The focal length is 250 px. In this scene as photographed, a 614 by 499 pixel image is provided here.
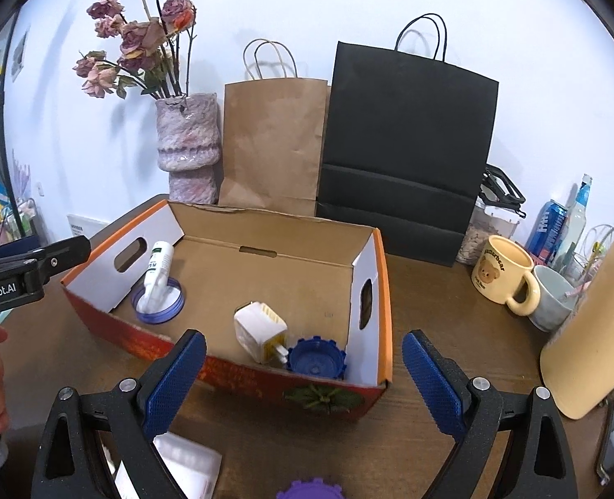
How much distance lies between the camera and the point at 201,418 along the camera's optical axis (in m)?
0.163

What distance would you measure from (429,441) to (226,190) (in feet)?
1.683

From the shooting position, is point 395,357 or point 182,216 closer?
point 395,357

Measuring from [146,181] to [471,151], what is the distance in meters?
0.751

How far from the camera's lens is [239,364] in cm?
14.5

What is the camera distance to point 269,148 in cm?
41.3

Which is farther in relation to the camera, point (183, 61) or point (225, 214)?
point (183, 61)

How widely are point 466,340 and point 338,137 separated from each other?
325 millimetres

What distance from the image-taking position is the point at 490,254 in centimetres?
31.2

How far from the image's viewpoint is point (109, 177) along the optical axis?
615 millimetres

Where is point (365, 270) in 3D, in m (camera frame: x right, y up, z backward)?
(0.069, -0.024, -0.295)

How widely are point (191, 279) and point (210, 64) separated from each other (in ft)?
1.452

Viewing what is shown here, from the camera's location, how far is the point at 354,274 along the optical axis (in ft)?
1.105

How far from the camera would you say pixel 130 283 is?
0.887 ft

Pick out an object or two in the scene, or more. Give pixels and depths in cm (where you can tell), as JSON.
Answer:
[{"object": "grey cup", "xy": [552, 296]}, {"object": "dark blue toothed cap", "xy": [317, 359], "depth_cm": 22.1}, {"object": "cardboard box", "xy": [266, 234], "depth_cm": 35.7}, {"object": "yellow bear mug", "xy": [503, 269], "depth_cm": 29.0}, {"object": "white charger plug", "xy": [259, 325], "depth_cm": 20.9}, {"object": "white packet", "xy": [184, 469]}]

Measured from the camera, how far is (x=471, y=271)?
1.248 feet

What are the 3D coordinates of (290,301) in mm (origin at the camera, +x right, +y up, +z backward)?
(-19, -61, -293)

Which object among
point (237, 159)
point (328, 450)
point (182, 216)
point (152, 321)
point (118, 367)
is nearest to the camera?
point (328, 450)
